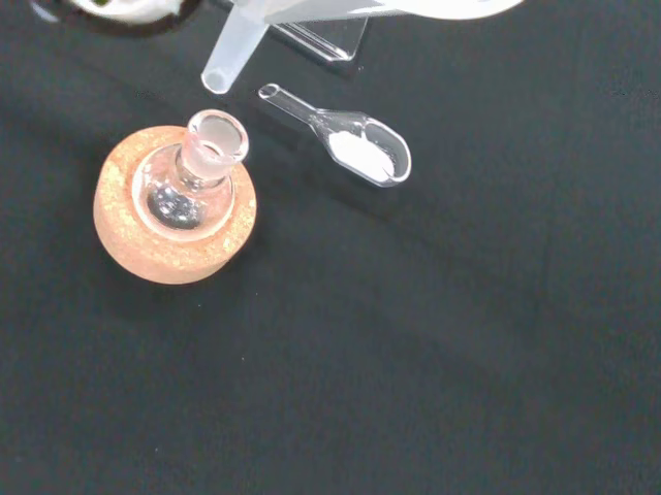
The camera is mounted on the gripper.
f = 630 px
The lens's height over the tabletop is 32.9cm.
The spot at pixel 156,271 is 1.6cm above the tabletop.
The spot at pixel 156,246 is 2.9cm above the tabletop.
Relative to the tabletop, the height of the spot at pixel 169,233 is 3.0cm.
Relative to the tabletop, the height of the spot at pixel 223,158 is 8.6cm.
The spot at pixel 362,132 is 1.6cm above the tabletop.
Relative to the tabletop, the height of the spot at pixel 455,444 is 0.0cm.
